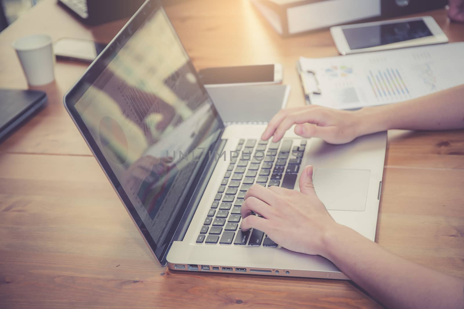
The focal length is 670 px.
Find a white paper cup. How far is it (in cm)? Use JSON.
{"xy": [36, 58], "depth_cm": 117.4}
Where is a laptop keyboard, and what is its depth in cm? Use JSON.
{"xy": [238, 184], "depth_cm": 89.5}
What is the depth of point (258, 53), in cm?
121.7
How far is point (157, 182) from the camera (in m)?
0.827
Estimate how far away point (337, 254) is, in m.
0.763
